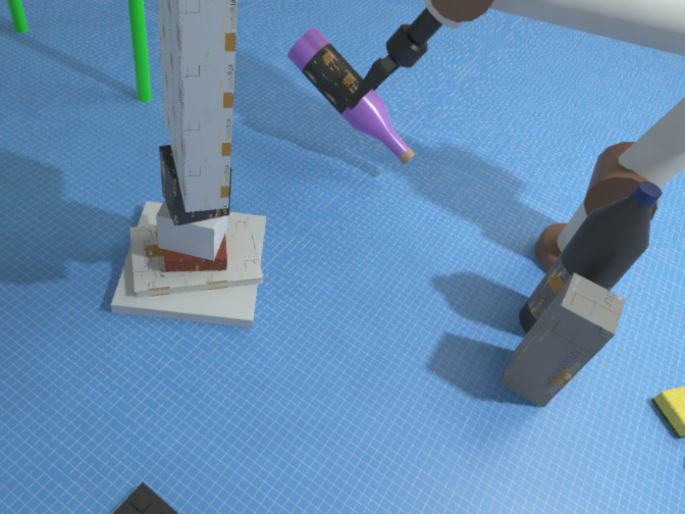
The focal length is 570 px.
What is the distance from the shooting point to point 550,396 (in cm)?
85.0

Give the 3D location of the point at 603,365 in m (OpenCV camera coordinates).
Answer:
(0.427, 0.178, 0.949)

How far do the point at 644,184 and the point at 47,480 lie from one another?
84.1 centimetres

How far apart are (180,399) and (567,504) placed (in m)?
0.543

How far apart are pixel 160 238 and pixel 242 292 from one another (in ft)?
0.490

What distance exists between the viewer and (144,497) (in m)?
0.666

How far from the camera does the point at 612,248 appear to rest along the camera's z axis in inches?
30.91

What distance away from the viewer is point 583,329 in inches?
29.38

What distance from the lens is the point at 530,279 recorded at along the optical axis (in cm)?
104.9

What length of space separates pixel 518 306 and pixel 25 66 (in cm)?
112.3

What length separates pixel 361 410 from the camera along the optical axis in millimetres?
813

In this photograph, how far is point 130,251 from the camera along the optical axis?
0.897 m

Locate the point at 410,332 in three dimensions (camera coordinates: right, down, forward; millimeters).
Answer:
(109, 122, 920)

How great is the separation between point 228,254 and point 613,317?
0.562 m

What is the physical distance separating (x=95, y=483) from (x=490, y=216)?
0.836 metres

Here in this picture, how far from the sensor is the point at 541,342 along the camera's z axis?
0.796m

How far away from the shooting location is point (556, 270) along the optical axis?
0.879 metres

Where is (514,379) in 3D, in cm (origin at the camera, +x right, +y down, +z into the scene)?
(25.9, 18.6, 87.0)
